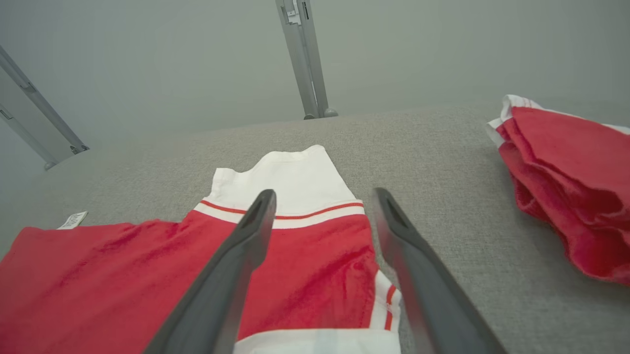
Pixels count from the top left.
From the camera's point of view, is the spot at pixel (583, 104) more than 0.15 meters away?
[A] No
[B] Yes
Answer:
[B] Yes
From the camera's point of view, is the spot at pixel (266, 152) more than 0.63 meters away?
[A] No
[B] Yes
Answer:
[A] No
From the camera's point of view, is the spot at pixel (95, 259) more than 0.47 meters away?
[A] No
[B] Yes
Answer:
[A] No
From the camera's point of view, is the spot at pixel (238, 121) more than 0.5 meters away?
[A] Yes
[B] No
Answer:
[A] Yes
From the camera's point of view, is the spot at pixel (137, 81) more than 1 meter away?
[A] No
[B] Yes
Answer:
[A] No
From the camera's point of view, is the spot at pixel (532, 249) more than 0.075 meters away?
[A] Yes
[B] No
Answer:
[A] Yes
